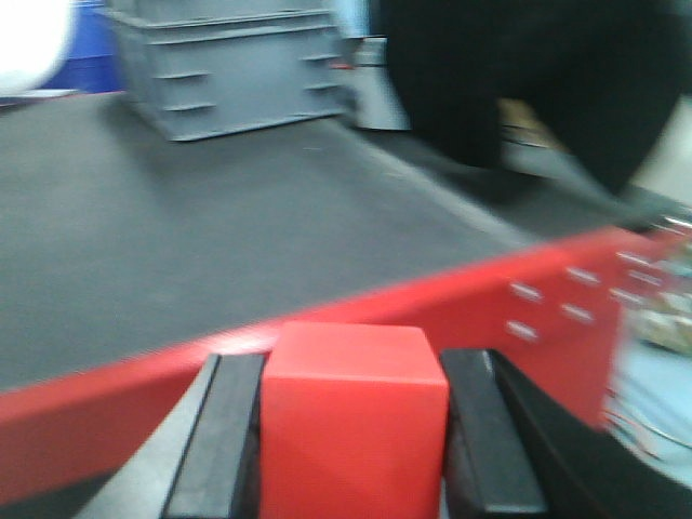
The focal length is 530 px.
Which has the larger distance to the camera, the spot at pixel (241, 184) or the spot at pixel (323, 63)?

The spot at pixel (323, 63)

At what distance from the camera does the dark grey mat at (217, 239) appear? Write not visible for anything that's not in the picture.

Approx. 0.766 m

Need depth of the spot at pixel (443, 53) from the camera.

Approx. 0.879 m

